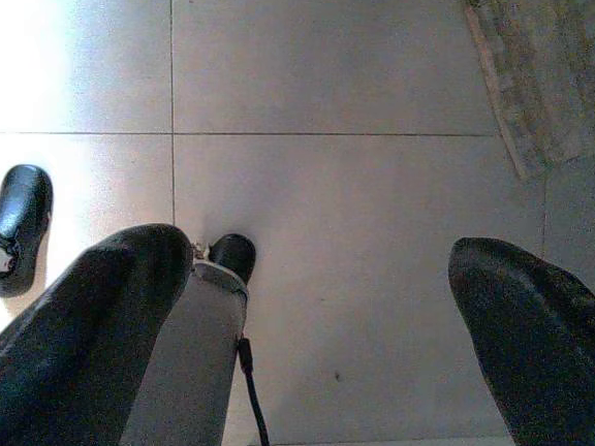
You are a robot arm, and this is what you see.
Operator: Looking at this photo, what's the depth of the spot at pixel [156, 291]? No need to be exact.
Robot: Approx. 8 centimetres
Operator: How far into the scene is the grey tiled floor near [51, 41], counting from the camera? No need to be exact.
Robot: Approx. 57 centimetres
Operator: Give the 3D distance separating the spot at pixel [326, 107] and the spot at pixel [436, 70]. No need to be exact.
Robot: Approx. 17 centimetres
